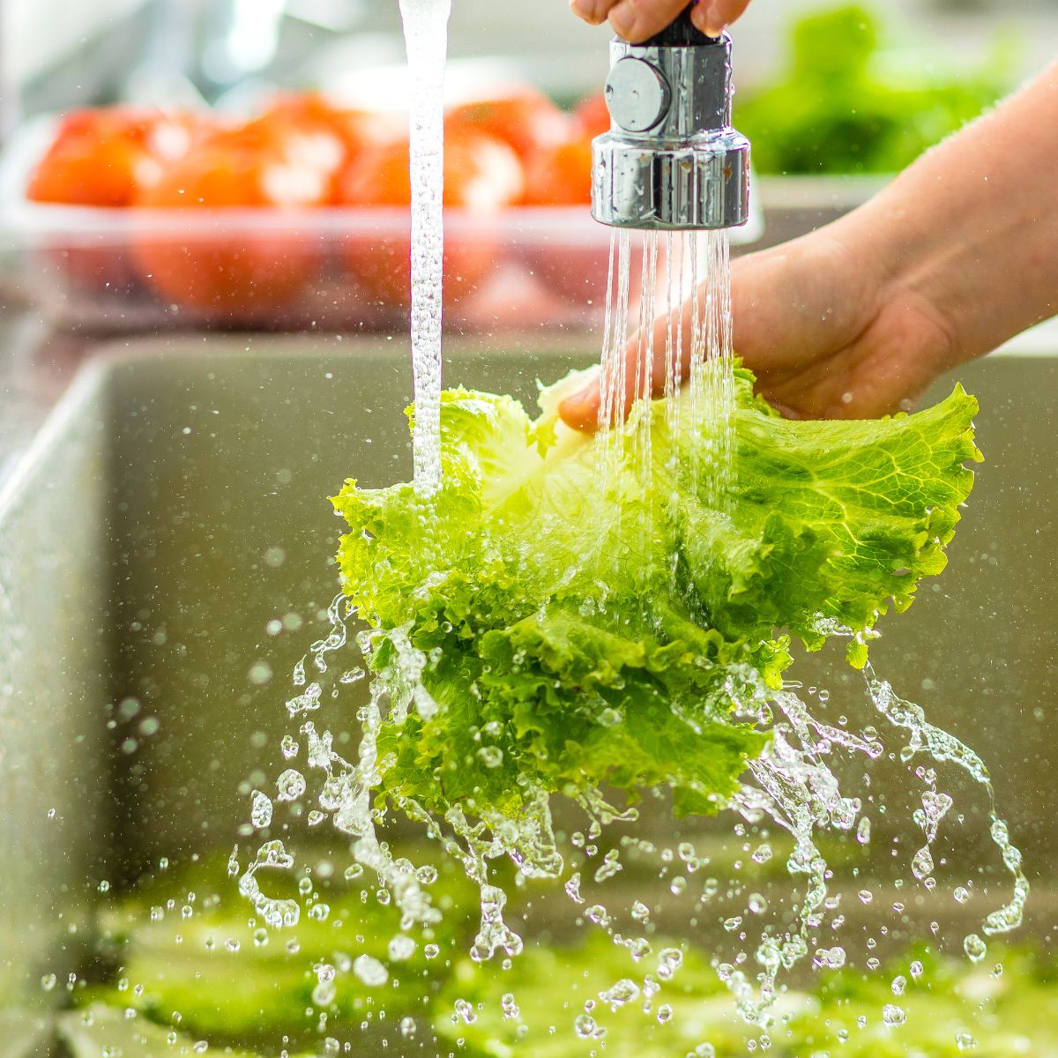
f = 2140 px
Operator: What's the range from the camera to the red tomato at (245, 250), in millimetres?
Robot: ~902 millimetres
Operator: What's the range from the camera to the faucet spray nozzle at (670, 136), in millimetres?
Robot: ~633 millimetres
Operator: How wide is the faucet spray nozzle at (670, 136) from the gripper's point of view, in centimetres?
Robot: ~4.5 centimetres
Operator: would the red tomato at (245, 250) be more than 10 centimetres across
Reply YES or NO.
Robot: NO
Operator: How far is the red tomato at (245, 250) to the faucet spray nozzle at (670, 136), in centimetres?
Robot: ~31.3 centimetres
